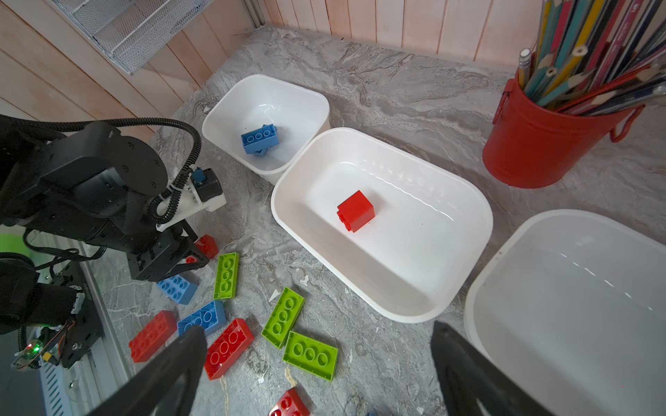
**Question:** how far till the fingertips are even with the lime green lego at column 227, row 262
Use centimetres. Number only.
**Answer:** 23.2

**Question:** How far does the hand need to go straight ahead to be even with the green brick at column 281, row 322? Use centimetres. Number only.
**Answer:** 14.8

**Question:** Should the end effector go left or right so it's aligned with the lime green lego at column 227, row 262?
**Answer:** left

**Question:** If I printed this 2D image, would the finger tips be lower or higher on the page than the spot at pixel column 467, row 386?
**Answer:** higher

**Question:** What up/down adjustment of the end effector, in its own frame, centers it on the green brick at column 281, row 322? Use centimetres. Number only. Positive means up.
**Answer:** -18.0

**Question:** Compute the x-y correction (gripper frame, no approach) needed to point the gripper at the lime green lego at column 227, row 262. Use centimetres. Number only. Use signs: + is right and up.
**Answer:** (-15.2, -15.5)

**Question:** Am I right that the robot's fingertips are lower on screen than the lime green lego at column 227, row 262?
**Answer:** yes

